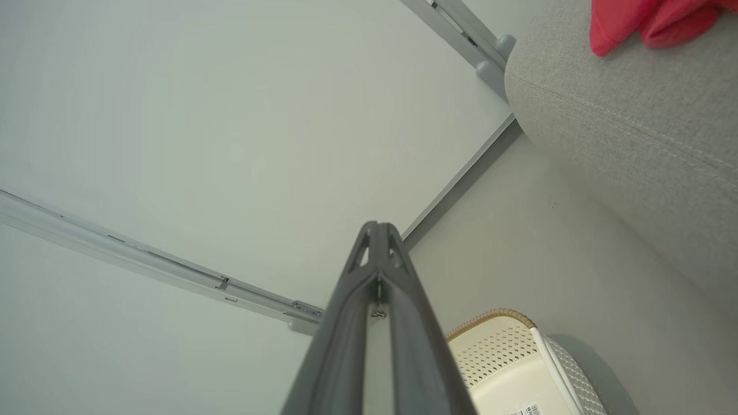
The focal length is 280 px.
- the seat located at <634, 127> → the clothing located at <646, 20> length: 7cm
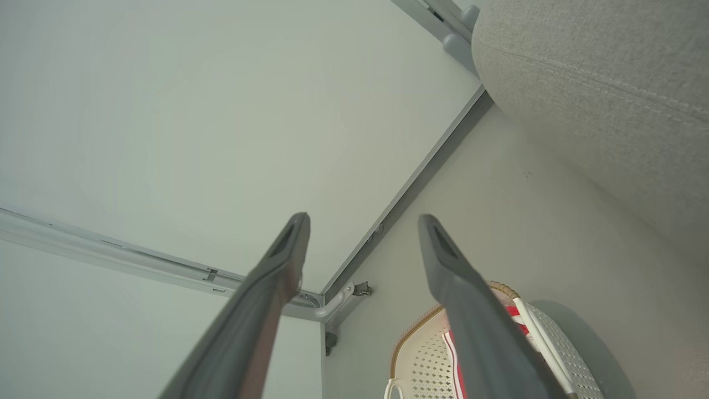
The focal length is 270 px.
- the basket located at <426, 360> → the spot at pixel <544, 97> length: 48cm
